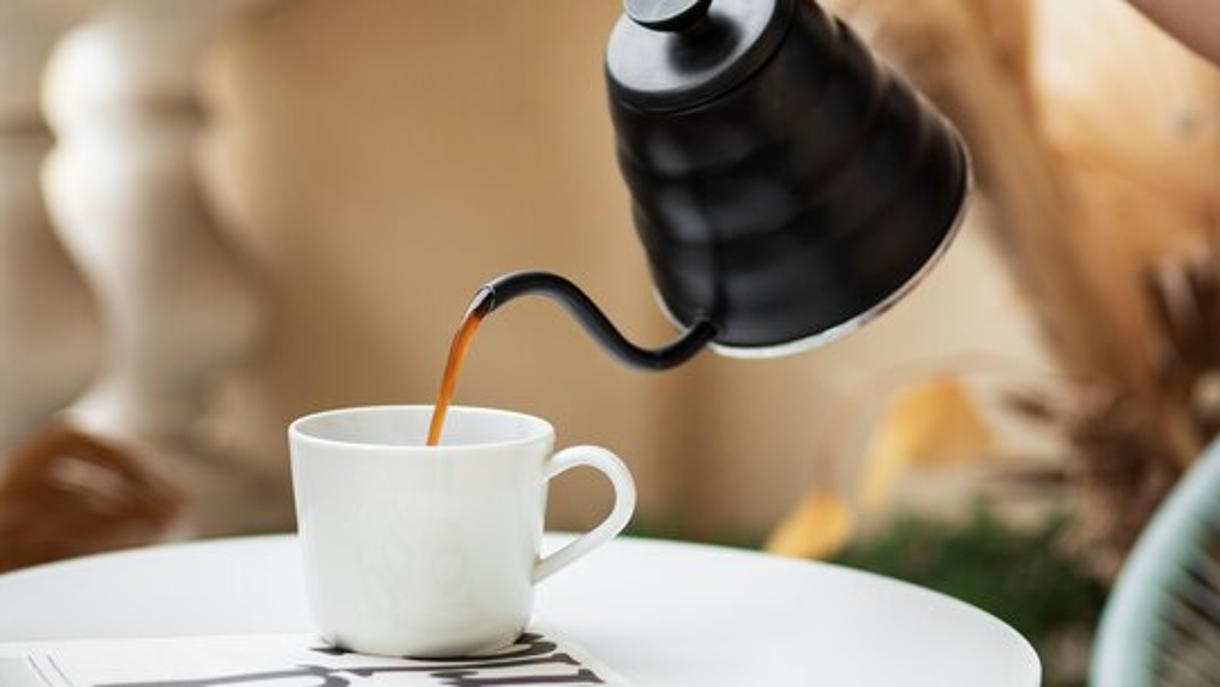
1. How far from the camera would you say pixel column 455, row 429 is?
Approx. 4.6 ft
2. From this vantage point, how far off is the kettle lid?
Approx. 4.5 ft
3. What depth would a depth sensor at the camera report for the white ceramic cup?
Approx. 4.4 ft
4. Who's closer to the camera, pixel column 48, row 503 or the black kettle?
The black kettle
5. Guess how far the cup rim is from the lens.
Approx. 4.3 ft
